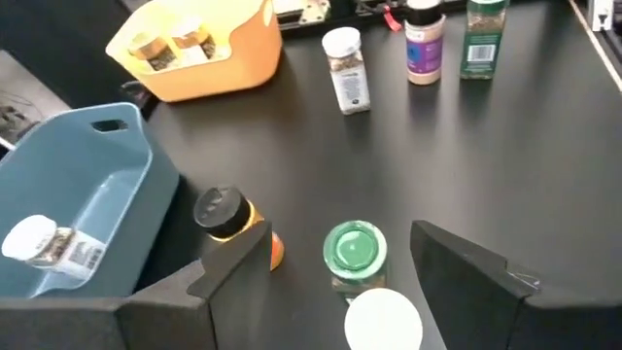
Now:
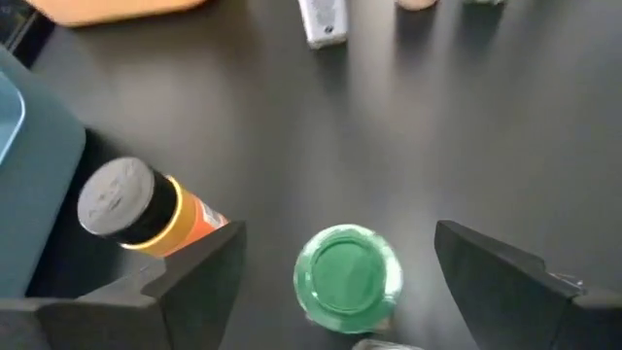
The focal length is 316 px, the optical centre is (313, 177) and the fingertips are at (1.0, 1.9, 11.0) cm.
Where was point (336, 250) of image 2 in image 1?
[348, 234]
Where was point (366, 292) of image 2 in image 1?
[365, 257]
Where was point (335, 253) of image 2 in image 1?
[348, 236]
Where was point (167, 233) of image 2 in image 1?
[241, 233]
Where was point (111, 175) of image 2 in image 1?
[218, 191]
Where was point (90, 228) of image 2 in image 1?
[202, 223]
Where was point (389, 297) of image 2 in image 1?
[379, 261]
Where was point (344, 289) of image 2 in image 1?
[352, 255]
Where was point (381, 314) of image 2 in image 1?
[374, 270]
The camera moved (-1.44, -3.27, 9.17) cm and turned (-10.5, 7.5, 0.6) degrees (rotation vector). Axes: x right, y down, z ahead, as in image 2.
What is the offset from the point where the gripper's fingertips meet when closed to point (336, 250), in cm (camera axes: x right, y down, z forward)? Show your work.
Match in image 1: (348, 234)
Lens distortion: small
Corrected for the turn = (348, 234) rotated by (10.5, -7.5, -0.6) degrees = (306, 175)
Disparity in y = 175 - 250 = -75 px
Pixels from centre = 175 - 177 = -2 px
Depth = (focal length * move down - pixels from centre * move ahead) / disparity = (316 * (-3.27) - (-2) * 9.17) / (-75) = (-1033.32 - (-18.34)) / (-75) = -1014.98 / (-75) = 13.5 cm
Right of the camera = (x - centre x) * depth / focal length = (336 - 313) * 13.5 / 316 = 1.0 cm
Down from the camera = (y - centre y) * depth / focal length = (250 - 177) * 13.5 / 316 = 3.1 cm
Offset = (right, down, depth) - fingertips = (1.0, 3.1, 13.5) - (1.0, 1.9, 11.0) = (0.0, 1.2, 2.5) cm
Between the fingers? no
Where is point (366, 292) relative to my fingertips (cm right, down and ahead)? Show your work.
Match in image 1: (365, 257)
Lens distortion: small
Corrected for the turn = (365, 257) rotated by (10.5, -7.5, -0.6) degrees = (323, 196)
Disparity in y = 196 - 292 = -96 px
Pixels from centre = 196 - 177 = 19 px
Depth = (focal length * move down - pixels from centre * move ahead) / disparity = (316 * (-3.27) - 19 * 9.17) / (-96) = (-1033.32 - 174.23) / (-96) = -1207.55 / (-96) = 12.6 cm
Right of the camera = (x - centre x) * depth / focal length = (366 - 313) * 12.6 / 316 = 2.1 cm
Down from the camera = (y - centre y) * depth / focal length = (292 - 177) * 12.6 / 316 = 4.6 cm
Offset = (right, down, depth) - fingertips = (2.1, 4.6, 12.6) - (1.0, 1.9, 11.0) = (1.1, 2.7, 1.6) cm
Between the fingers? no
